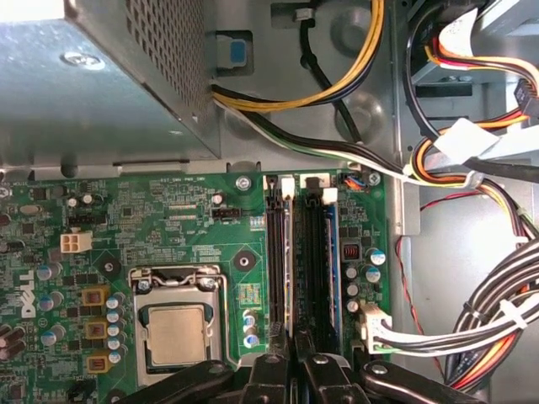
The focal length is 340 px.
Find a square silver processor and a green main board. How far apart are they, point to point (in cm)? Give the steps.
Square silver processor: pixel (177, 342), depth ≈ 18.1 cm
Green main board: pixel (160, 223), depth ≈ 18.6 cm
Offset in the image plane ≈ 6.6 cm
Depth offset = 18.6 - 18.1 = 0.5 cm
Distance = sqrt(offset in the image plane^2 + depth offset^2) = sqrt(6.6^2 + 0.5^2) = 6.6 cm
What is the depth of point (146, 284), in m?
0.183
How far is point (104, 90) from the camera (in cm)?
7.2
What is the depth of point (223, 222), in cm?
18.6
